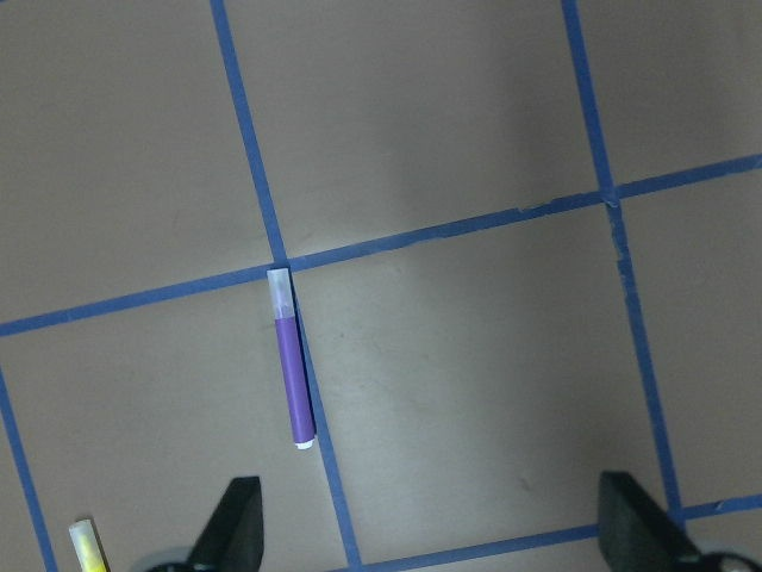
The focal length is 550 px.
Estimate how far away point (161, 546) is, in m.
0.43
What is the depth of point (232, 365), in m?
0.42
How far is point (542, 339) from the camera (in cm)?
40.1
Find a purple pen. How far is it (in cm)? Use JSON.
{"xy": [303, 428], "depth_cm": 40.6}
